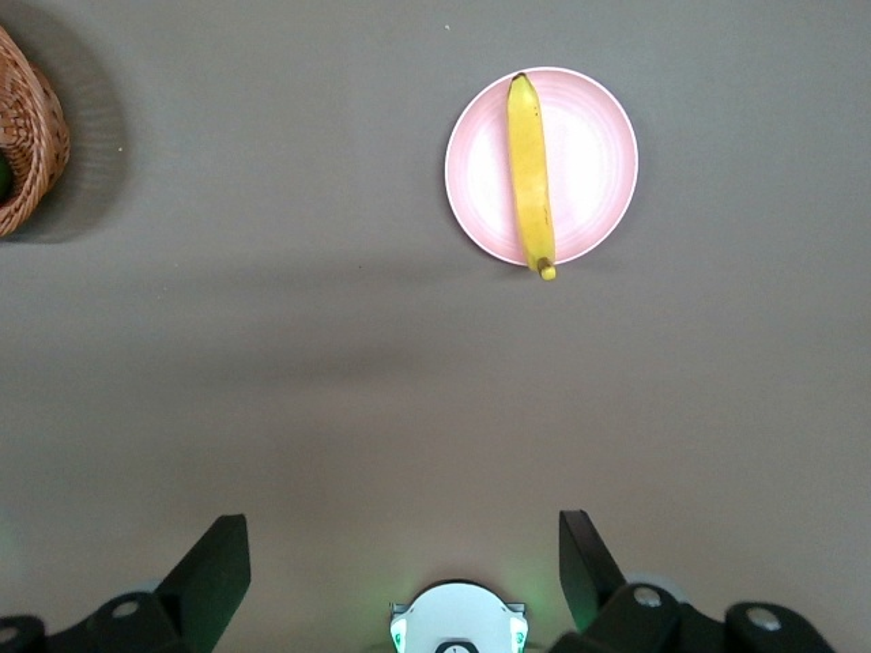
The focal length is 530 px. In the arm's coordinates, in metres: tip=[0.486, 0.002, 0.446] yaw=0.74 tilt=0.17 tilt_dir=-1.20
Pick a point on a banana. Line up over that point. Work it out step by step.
Banana: pixel (524, 108)
Going straight down, the gripper lands at: (448, 275)
Error right in the image ~ 0.076 m
Error up in the image ~ 0.170 m
Image right, in the arm's axes = (cos(yaw), sin(yaw)) = (cos(0.74), sin(0.74)) = (0.738, 0.674)
Image up, in the arm's axes = (-sin(yaw), cos(yaw)) = (-0.674, 0.738)
Move = error right * image right + error up * image up = 0.076 * (0.738, 0.674) + 0.170 * (-0.674, 0.738) = (-0.058, 0.177) m
Goal = tip + move = (0.486, 0.002) + (-0.058, 0.177) = (0.428, 0.179) m
Distance to move = sqrt((-0.058)**2 + 0.177**2) = 0.186 m
Lined up already (within 0.02 m)? 0.186 >= 0.02, so no
